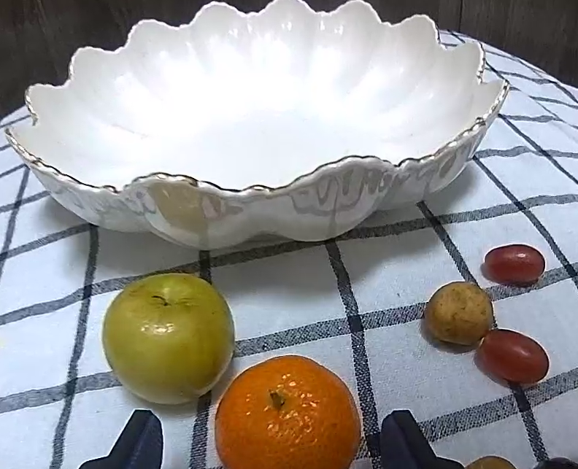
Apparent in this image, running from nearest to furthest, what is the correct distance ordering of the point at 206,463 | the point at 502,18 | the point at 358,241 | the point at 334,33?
the point at 206,463 → the point at 358,241 → the point at 334,33 → the point at 502,18

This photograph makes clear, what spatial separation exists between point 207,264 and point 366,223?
3.31 inches

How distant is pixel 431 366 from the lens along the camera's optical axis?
16.5 cm

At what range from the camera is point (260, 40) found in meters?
0.352

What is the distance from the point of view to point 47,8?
43.5 centimetres

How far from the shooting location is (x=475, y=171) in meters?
0.264

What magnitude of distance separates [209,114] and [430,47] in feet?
0.548

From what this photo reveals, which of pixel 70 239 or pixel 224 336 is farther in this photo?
pixel 70 239

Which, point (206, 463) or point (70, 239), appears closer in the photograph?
point (206, 463)

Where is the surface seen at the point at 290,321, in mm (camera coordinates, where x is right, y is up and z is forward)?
(1, -37, 187)

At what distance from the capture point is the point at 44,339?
18.4cm

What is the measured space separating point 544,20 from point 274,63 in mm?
361

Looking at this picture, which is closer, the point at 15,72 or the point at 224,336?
the point at 224,336

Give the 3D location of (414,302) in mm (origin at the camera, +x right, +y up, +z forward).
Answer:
(56, -29, 191)

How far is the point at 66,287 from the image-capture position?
0.207 m

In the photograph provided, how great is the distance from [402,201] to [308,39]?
21.3 centimetres

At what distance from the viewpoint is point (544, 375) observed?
0.148 meters

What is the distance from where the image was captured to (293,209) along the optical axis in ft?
0.537

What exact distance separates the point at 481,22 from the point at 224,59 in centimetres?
35.8

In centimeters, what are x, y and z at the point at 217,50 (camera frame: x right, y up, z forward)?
(-5.7, 15.4, 34.7)

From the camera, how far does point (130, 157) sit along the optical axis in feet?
0.920

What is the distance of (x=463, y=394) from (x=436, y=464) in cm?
8.3

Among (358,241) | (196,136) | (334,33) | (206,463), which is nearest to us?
(206,463)
